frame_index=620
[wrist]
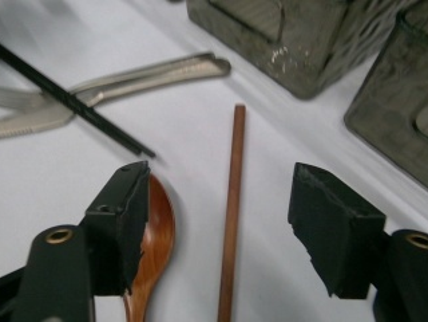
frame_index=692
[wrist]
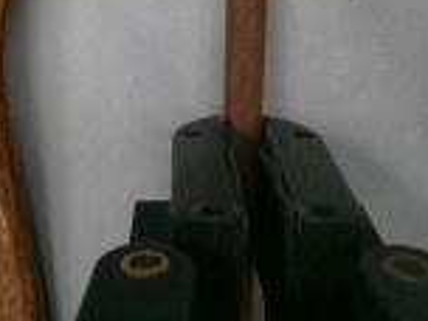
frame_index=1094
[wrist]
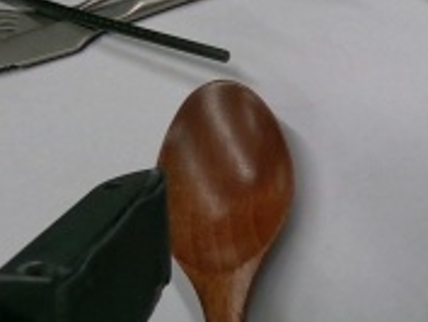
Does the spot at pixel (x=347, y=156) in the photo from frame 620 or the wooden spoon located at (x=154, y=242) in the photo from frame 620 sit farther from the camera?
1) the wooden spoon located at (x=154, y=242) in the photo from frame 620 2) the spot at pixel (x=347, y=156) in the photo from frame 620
2
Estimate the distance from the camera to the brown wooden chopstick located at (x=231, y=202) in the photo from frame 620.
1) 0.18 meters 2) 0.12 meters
1
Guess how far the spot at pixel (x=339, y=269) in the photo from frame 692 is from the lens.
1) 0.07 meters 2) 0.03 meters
1
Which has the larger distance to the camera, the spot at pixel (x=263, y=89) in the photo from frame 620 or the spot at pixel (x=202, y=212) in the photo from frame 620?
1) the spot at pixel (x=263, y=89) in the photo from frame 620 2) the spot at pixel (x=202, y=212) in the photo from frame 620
1
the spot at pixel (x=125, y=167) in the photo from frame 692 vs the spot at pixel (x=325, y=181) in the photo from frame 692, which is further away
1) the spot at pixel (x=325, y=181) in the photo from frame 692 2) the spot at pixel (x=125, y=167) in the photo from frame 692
2
